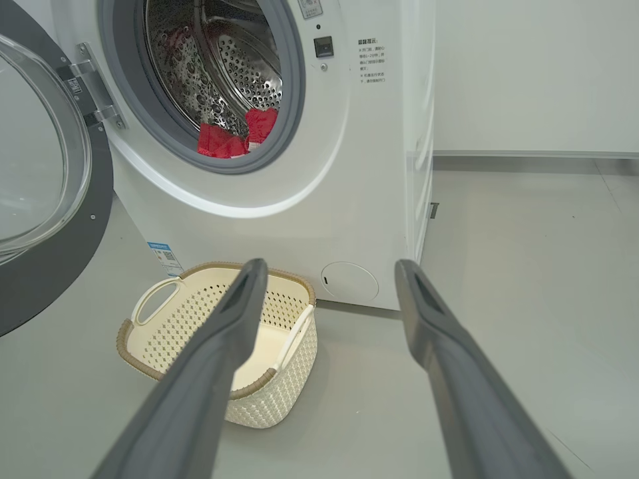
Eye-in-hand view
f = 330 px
I'd like the distance from the camera to the spot at (397, 199). I need it in m. Tell me briefly.
Looks like 0.463 m.
Which is nearer in depth, the spot at (190, 369) or the spot at (514, 379)? Tell me briefly.
Should be the spot at (190, 369).
Which one is less deep in the scene, the spot at (182, 299) or the spot at (487, 106)? Tell me briefly.
The spot at (182, 299), by the look of it.
